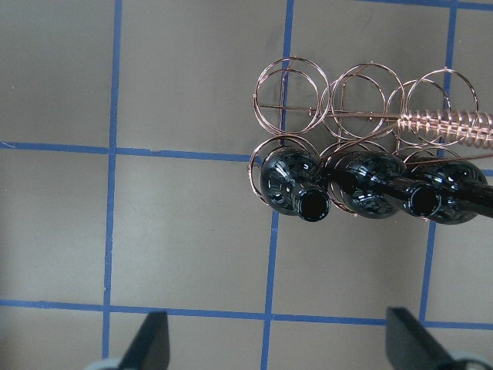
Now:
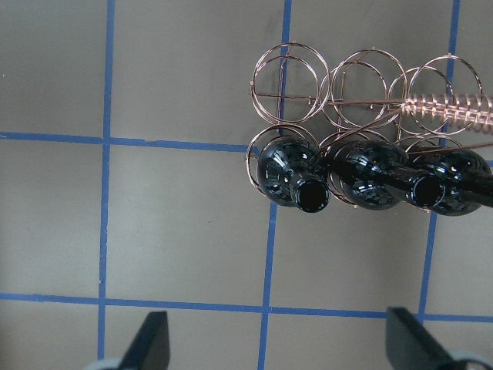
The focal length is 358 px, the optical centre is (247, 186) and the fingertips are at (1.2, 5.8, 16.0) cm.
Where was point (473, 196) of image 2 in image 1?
[469, 205]
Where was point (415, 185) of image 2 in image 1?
[412, 195]
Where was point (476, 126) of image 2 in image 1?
[468, 140]
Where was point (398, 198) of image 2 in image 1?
[396, 207]
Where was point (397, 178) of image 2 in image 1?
[395, 188]
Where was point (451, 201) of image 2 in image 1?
[448, 210]
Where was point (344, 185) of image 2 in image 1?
[344, 194]
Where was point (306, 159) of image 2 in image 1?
[308, 169]
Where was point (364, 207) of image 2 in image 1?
[364, 216]
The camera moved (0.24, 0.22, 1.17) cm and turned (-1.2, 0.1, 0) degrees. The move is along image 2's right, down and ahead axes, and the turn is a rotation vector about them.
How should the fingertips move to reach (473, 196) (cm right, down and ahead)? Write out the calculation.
Same point in image 1: (469, 205)
Lens distortion: small
With the camera's turn undone = (469, 205) rotated by (1.2, -0.1, 0) degrees = (468, 197)
Disparity in x = 468 − 473 = -5 px, too small to triangulate
Estimated depth ≈ 31.4 cm
Right of the camera = (x − centre x) × depth ÷ focal length = (473 − 247) × 31.4 ÷ 358 = 19.8 cm
Down from the camera = (y − centre y) × depth ÷ focal length = (196 − 186) × 31.4 ÷ 358 = 0.9 cm
Offset = (right, down, depth) − fingertips = (19.8, 0.9, 31.4) − (1.2, 5.8, 16.0) = (18.6, -4.9, 15.4) cm
Would closing now pinch that exact spot? no
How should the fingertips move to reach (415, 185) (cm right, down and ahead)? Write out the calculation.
Same point in image 1: (412, 195)
Lens distortion: small
With the camera's turn undone = (412, 195) rotated by (1.2, -0.1, 0) degrees = (411, 187)
Disparity in x = 411 − 415 = -4 px, too small to triangulate
Estimated depth ≈ 26.2 cm
Right of the camera = (x − centre x) × depth ÷ focal length = (415 − 247) × 26.2 ÷ 358 = 12.3 cm
Down from the camera = (y − centre y) × depth ÷ focal length = (185 − 186) × 26.2 ÷ 358 = -0.1 cm
Offset = (right, down, depth) − fingertips = (12.3, -0.1, 26.2) − (1.2, 5.8, 16.0) = (11.1, -5.9, 10.2) cm
Would closing now pinch that exact spot? no
